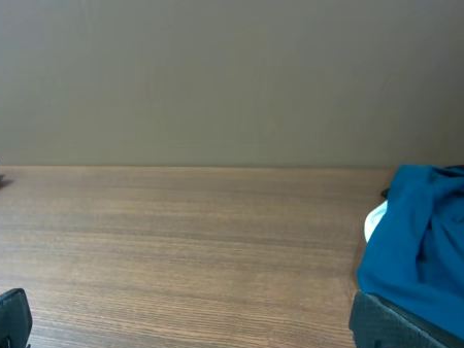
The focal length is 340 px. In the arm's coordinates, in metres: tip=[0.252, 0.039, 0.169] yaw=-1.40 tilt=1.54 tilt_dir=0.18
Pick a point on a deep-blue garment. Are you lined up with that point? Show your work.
Deep-blue garment: pixel (446, 258)
Where the gripper would land, going straight down: below the picture
Gap right in the picture ~ 0.227 m
Gap up in the picture ~ 0.185 m
Picture right, in the arm's axes = (cos(yaw), sin(yaw)) = (cos(-1.40), sin(-1.40)) = (0.170, -0.985)
Picture up, in the arm's axes = (-sin(yaw), cos(yaw)) = (0.985, 0.170)
Move = gap right * picture right + gap up * picture up = 0.227 * (0.170, -0.985) + 0.185 * (0.985, 0.170) = (0.221, -0.192) m
Target = tip + move = (0.252, 0.039) + (0.221, -0.192) = (0.473, -0.153) m
Distance to move = sqrt(0.221**2 + (-0.192)**2) = 0.293 m
Lined up (within 0.02 m)? 0.293 >= 0.02, so no
